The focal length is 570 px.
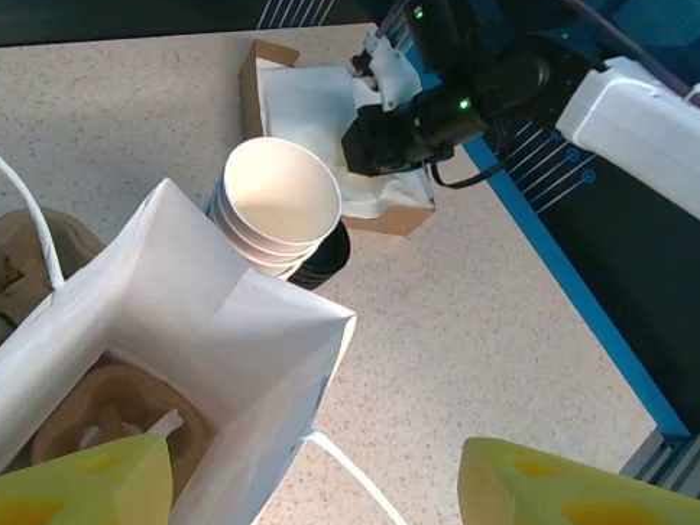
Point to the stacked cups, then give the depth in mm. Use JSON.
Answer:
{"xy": [278, 194], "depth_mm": 446}

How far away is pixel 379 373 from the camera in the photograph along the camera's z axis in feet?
1.90

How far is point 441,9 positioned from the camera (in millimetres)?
460

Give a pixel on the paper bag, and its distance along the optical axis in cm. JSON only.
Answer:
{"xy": [206, 346], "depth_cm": 32.7}

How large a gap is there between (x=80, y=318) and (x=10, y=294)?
165 millimetres

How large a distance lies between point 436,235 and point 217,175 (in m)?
0.28

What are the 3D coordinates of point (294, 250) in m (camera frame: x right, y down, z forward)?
(-0.039, -0.008, 0.384)

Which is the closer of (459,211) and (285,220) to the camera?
(285,220)

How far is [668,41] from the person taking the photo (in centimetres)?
68.2

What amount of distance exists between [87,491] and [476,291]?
0.67 m

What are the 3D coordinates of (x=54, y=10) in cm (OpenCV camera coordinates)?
(-29.7, -25.3, 53.9)

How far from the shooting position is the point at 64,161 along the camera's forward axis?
514mm

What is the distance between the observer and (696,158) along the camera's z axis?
1.232ft

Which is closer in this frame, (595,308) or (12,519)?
(12,519)

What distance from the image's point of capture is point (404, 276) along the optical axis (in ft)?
2.17

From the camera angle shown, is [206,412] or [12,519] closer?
[12,519]

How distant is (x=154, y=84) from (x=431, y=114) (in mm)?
319

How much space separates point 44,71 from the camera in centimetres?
54.7

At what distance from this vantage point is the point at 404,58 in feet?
1.82
